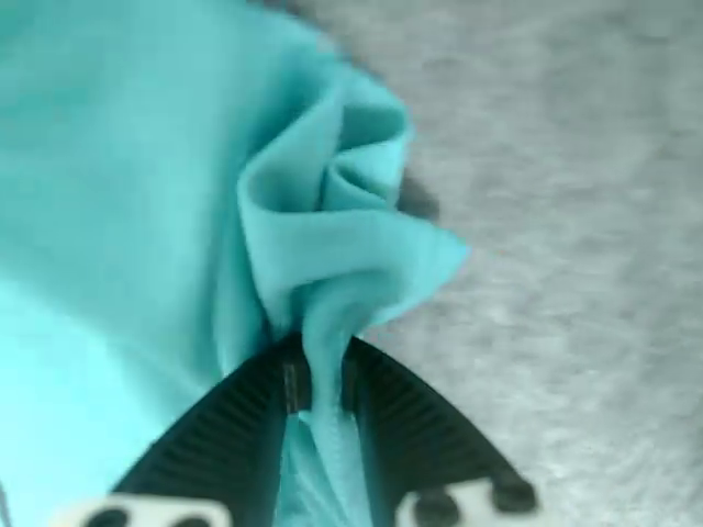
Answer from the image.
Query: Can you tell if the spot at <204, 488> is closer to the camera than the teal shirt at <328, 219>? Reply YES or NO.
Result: YES
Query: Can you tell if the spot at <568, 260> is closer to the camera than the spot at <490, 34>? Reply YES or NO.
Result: NO
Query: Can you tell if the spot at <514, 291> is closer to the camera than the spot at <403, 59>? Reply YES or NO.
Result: NO
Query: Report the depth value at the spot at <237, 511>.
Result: 80 mm
